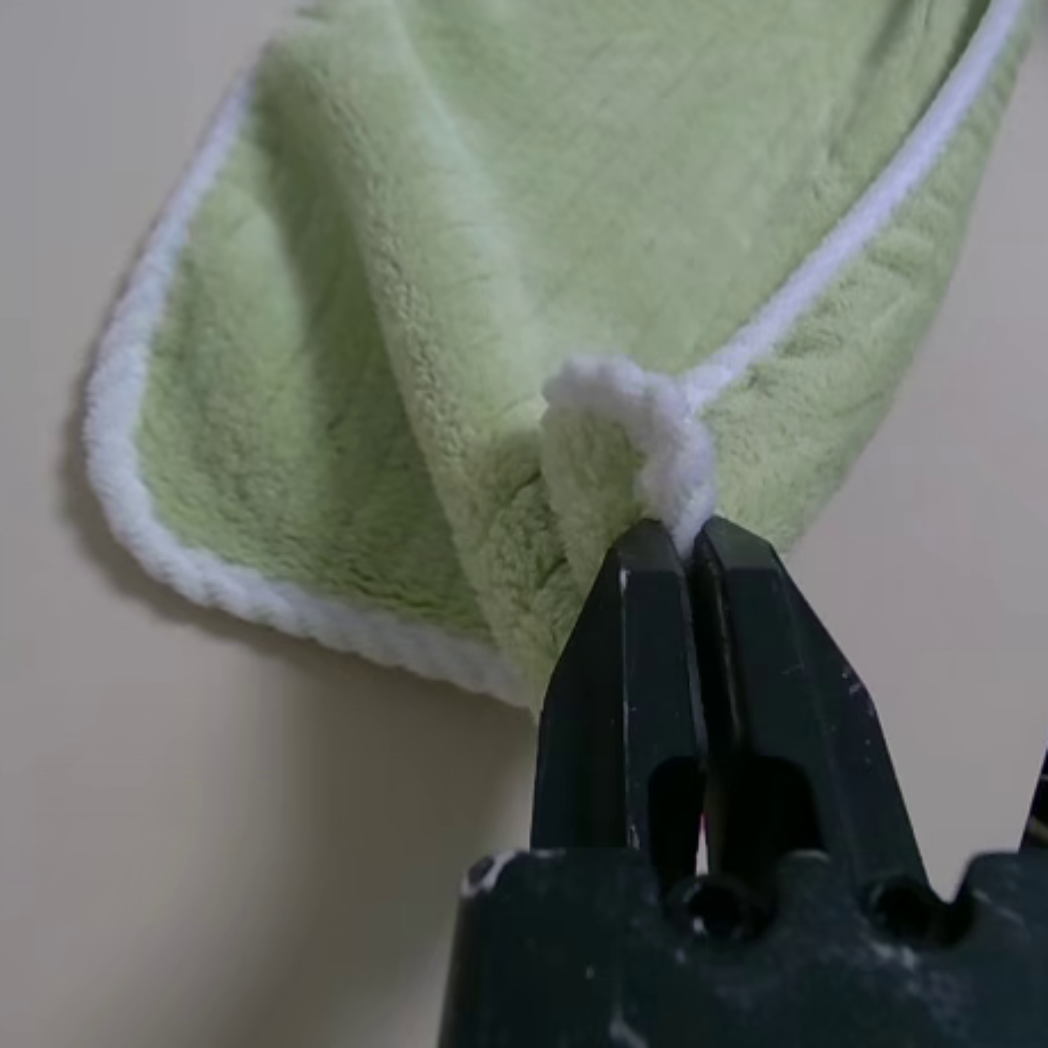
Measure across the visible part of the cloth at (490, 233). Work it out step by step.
True size ~ 17.3 cm
Edge pixels: (208, 139), (902, 370)
Size in pixels = sqrt((902 - 208)**2 + (370 - 139)**2) = 731 px
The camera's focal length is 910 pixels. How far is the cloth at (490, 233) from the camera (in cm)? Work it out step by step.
Distance from the camera = focal length * true size / size in pixels = 910 * 17.3 / 731 = 21.5 cm
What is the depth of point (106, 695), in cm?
16.6
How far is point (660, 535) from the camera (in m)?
0.116
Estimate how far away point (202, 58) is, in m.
0.243
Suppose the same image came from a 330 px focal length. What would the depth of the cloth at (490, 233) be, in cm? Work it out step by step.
Distance from the camera = focal length * true size / size in pixels = 330 * 17.3 / 731 = 7.8 cm
